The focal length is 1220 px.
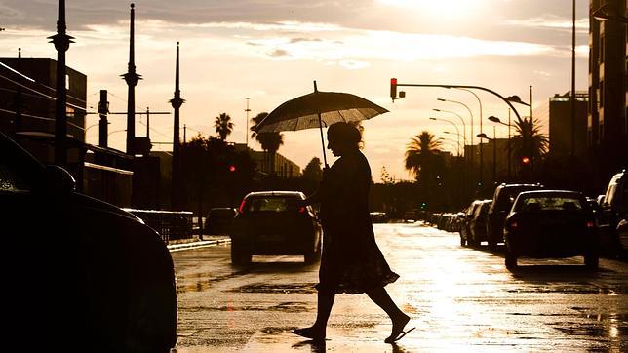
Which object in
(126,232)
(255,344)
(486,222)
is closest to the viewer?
(126,232)

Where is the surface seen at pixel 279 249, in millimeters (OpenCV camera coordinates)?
(-723, 1518, 25562)

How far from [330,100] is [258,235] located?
1380 cm

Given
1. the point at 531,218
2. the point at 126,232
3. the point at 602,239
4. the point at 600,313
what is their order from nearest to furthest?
the point at 126,232 → the point at 600,313 → the point at 531,218 → the point at 602,239

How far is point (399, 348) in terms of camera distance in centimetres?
973

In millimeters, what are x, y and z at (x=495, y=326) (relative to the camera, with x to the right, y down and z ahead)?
(1717, 1414, 11555)

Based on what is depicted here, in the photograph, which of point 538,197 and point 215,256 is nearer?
point 538,197

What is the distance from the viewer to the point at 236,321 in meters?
12.0

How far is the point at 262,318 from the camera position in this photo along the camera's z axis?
40.6 ft

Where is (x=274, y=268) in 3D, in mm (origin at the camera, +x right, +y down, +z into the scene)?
(-779, 1818, 24141)

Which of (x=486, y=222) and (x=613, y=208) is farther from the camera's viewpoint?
(x=486, y=222)

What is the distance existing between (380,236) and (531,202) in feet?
110

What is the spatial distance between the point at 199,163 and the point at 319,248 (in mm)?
43607

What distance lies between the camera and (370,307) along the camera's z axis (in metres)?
14.0

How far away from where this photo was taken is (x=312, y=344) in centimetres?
1001

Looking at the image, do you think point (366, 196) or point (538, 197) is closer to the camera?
point (366, 196)

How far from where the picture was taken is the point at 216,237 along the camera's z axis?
5788 cm

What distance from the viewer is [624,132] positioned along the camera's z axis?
76.2 meters

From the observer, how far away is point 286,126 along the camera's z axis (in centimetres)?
1251

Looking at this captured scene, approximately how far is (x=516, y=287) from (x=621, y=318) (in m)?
5.35

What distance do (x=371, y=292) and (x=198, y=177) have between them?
197 ft

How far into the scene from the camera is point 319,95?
39.7 ft

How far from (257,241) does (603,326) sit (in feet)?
47.9
